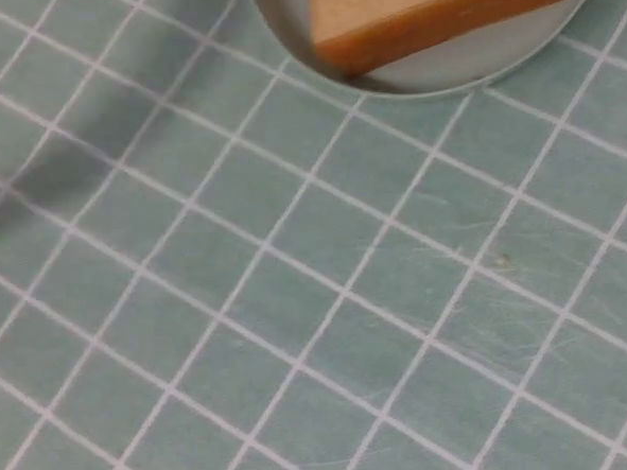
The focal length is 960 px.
Which would the camera see as farther away: the surface at (84, 75) or the surface at (337, 424)? -> the surface at (84, 75)
How far apart are the surface at (16, 412) and the surface at (484, 57) in real space, point to point? Round it. Don't use digits. -> eleven inches
Estimate the distance from the camera to the surface at (16, 412). Round it. Don't use digits. -> twenty inches
